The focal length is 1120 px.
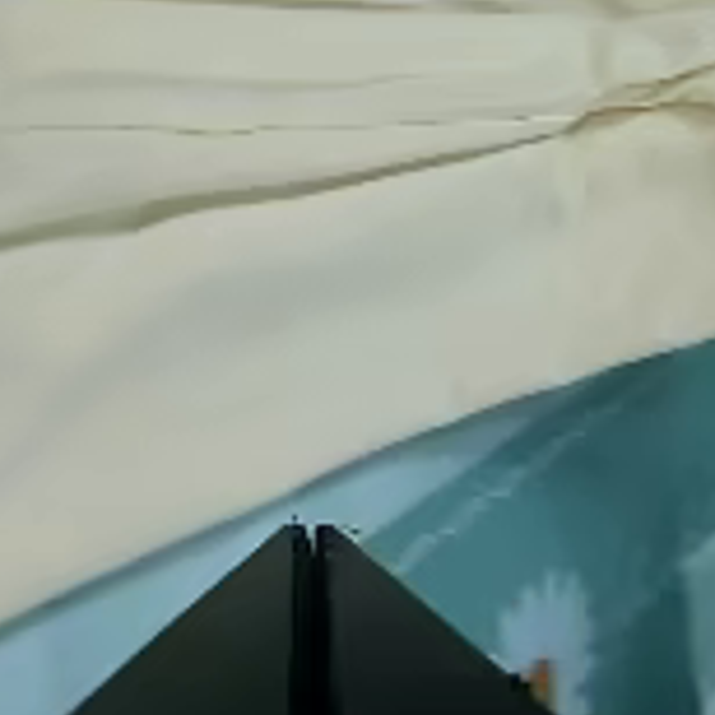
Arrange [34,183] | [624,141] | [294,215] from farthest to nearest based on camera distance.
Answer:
1. [624,141]
2. [294,215]
3. [34,183]

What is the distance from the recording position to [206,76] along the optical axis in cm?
29.7

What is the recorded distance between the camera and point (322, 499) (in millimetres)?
355

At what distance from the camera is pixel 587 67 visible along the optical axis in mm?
460

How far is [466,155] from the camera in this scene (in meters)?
0.403

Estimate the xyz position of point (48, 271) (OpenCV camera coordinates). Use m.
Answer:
(-0.073, -0.020, 0.263)

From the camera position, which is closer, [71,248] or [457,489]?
[71,248]

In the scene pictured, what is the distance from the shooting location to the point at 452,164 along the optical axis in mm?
394

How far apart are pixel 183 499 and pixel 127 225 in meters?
0.077

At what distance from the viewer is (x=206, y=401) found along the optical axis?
12.17 inches

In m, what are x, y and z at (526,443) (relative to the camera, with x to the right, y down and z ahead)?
(0.070, 0.035, 0.461)

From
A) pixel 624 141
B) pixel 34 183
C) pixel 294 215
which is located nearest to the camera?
pixel 34 183

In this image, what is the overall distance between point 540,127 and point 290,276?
15.4 centimetres

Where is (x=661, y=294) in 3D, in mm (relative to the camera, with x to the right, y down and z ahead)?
(143, -30, 532)

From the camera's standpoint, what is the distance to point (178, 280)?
296mm

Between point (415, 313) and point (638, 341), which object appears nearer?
point (415, 313)

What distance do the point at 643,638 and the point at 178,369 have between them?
0.368 m

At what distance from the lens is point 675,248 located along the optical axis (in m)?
0.538

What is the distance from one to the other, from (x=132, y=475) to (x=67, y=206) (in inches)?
2.84

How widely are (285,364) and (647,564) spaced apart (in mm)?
312

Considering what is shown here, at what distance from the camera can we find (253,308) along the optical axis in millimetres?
320
